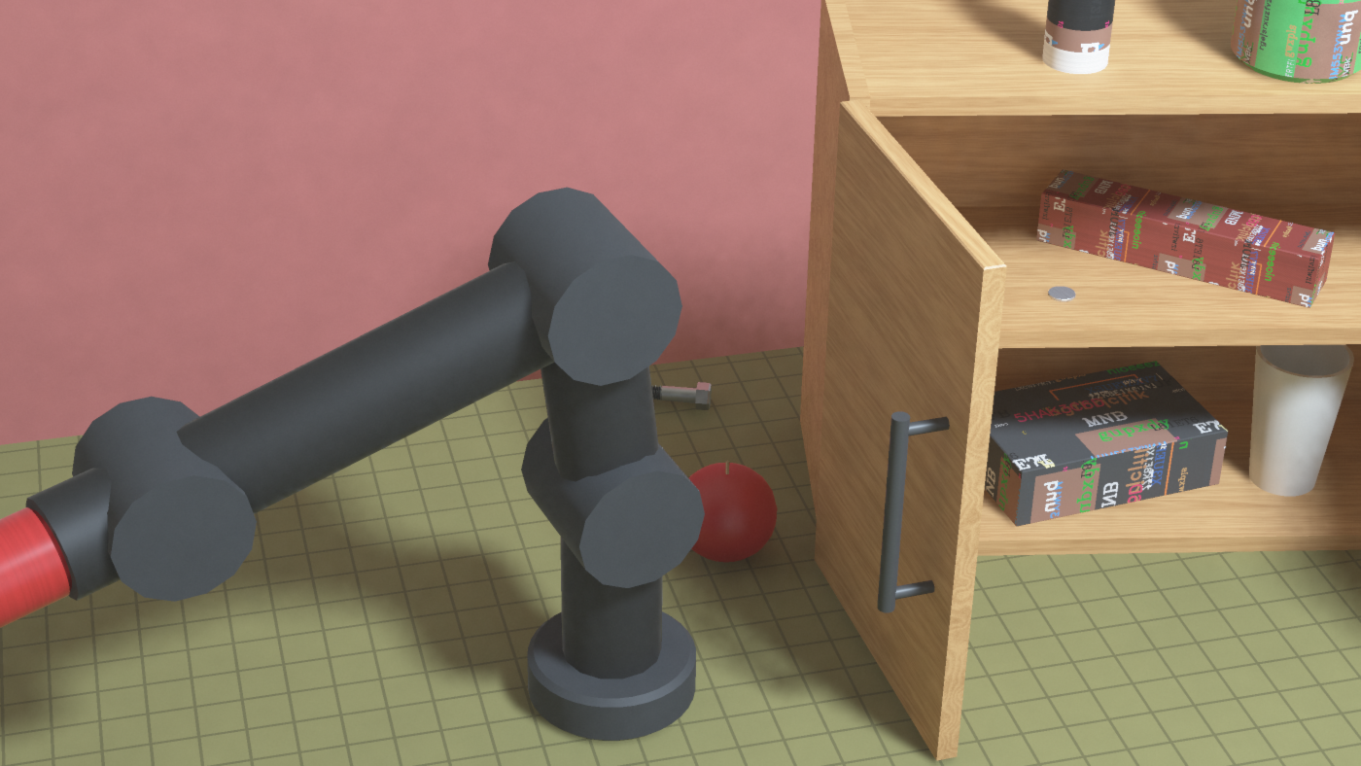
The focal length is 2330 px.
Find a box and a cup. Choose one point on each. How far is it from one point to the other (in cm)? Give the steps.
Box: pixel (1186, 237), depth ≈ 162.6 cm
Cup: pixel (1295, 413), depth ≈ 167.4 cm
Offset across the image ≈ 15.2 cm
Depth offset = 167.4 − 162.6 = 4.8 cm
Straight-line distance = √(offset across the image² + depth offset²) = √(15.2² + 4.8²) = 15.9 cm
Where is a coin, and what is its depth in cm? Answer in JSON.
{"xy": [1062, 294], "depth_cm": 161.5}
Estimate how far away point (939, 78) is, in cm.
150.3
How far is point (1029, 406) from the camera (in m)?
1.729
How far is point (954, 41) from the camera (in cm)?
155.4
